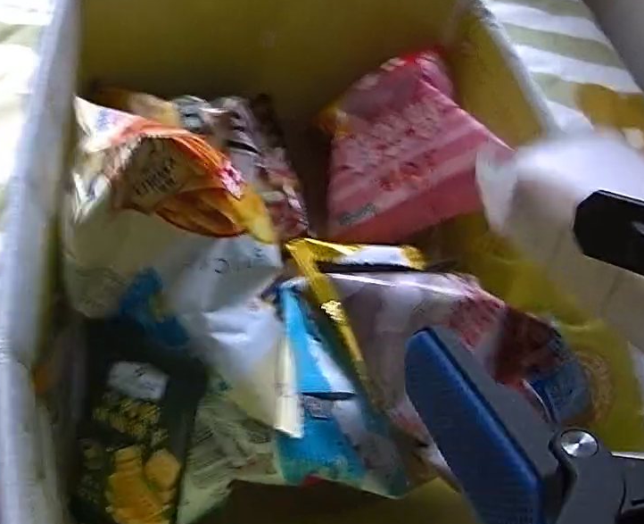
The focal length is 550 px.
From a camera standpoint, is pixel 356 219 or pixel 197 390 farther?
pixel 356 219

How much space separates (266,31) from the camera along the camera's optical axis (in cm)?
31.3

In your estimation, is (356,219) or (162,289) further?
(356,219)

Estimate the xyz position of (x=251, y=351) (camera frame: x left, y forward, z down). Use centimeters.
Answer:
(2.3, 18.2, 3.0)

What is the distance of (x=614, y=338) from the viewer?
23.7cm

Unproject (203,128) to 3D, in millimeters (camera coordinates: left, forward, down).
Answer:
(56, 253, -63)

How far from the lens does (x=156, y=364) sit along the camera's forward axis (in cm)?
19.2

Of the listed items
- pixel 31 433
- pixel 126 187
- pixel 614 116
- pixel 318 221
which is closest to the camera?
pixel 31 433

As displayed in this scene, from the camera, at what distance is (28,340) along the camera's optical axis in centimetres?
15.4

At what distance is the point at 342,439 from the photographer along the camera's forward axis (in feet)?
0.62

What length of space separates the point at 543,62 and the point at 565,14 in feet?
0.80

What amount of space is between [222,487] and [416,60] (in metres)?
0.25

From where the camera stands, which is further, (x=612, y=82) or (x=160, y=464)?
(x=612, y=82)

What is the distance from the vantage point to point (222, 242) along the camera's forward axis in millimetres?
185

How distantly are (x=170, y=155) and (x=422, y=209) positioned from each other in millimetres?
174

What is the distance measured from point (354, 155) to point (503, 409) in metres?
0.24

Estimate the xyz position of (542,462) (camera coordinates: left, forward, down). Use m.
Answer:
(-0.036, 0.078, 0.032)

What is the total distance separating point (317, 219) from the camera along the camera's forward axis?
34.1 centimetres

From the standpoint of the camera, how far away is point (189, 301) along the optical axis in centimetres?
18.6

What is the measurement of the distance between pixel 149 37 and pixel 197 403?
0.21m

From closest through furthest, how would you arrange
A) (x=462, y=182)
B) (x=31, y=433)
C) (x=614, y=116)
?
(x=31, y=433), (x=462, y=182), (x=614, y=116)

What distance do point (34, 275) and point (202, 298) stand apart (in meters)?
0.06

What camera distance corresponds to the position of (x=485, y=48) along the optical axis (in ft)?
1.04
